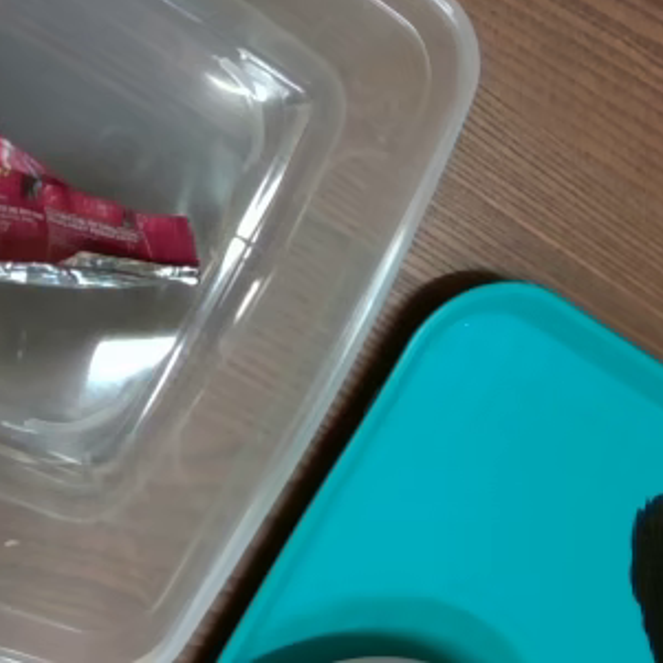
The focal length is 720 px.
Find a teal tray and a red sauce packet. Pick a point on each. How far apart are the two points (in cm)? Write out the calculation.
Teal tray: pixel (452, 562), depth ~ 31.0 cm
Red sauce packet: pixel (69, 241), depth ~ 21.7 cm
Gap in the image plane ~ 19.3 cm
Depth gap = 31.0 - 21.7 = 9.3 cm
Total distance = sqrt(gap in the image plane**2 + depth gap**2) = sqrt(19.3**2 + 9.3**2) = 21.4 cm
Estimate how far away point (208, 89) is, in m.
0.258
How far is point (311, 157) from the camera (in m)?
0.272
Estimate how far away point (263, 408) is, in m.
0.279
